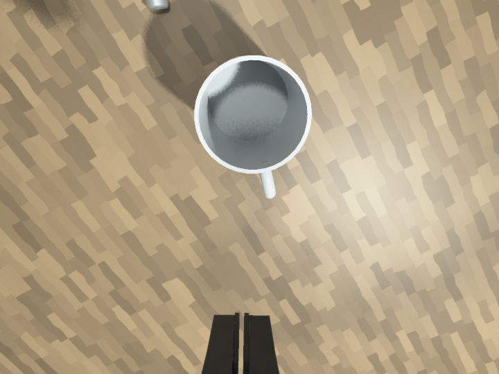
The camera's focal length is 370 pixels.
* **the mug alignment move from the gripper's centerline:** right 0.008 meters / up 0.026 meters
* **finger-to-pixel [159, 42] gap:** 0.289 meters
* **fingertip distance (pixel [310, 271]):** 0.311 meters
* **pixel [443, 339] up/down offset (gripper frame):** down 0.255 meters
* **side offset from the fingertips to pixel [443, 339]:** right 0.248 meters
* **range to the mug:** 0.359 meters
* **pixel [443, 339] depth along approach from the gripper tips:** 0.264 meters
